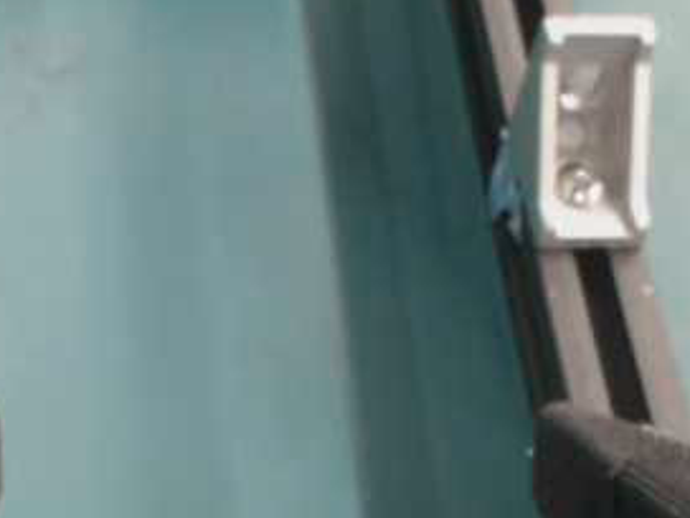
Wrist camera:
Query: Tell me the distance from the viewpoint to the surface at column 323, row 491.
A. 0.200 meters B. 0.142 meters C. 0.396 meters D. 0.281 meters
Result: D. 0.281 meters
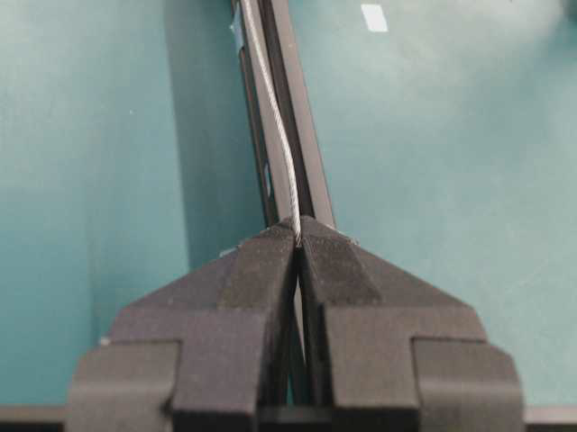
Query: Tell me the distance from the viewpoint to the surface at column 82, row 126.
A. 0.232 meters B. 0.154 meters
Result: A. 0.232 meters
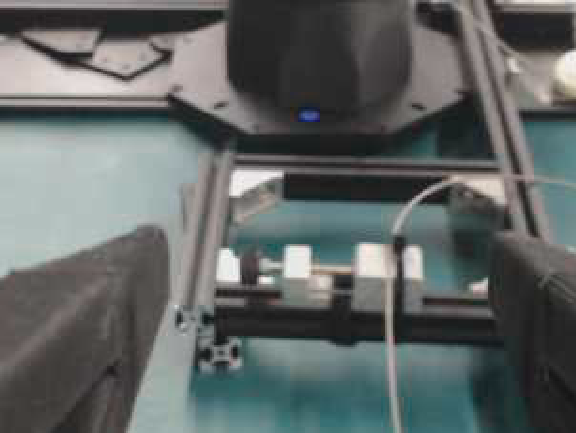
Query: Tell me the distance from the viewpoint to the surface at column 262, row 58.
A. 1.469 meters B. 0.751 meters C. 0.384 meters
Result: B. 0.751 meters
